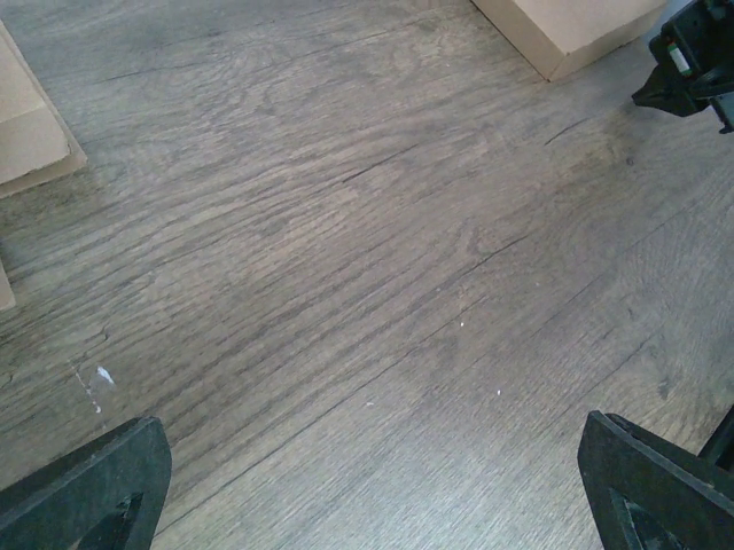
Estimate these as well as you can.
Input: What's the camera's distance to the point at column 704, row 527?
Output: The camera sees the point at column 704, row 527 at a depth of 61 mm.
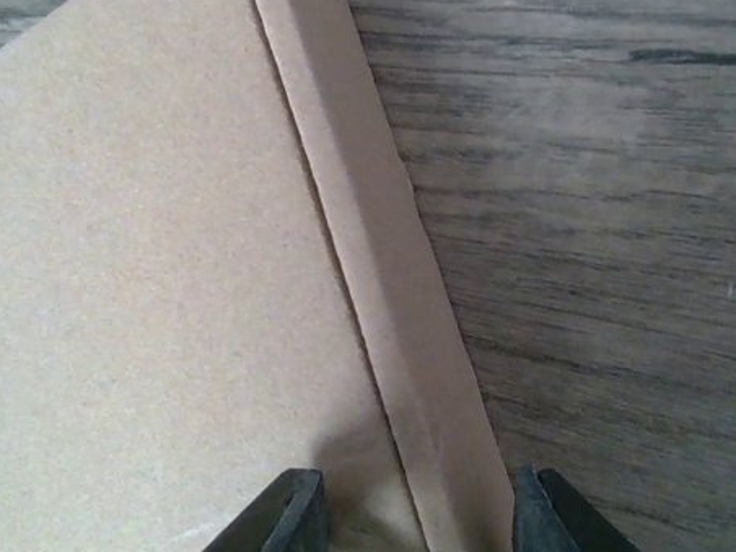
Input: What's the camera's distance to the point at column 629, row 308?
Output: The camera sees the point at column 629, row 308 at a depth of 104 mm.
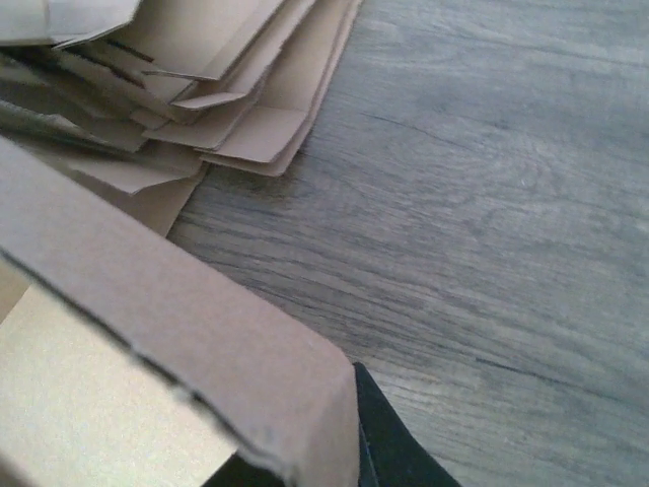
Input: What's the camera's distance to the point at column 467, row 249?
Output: The camera sees the point at column 467, row 249 at a depth of 240 mm.
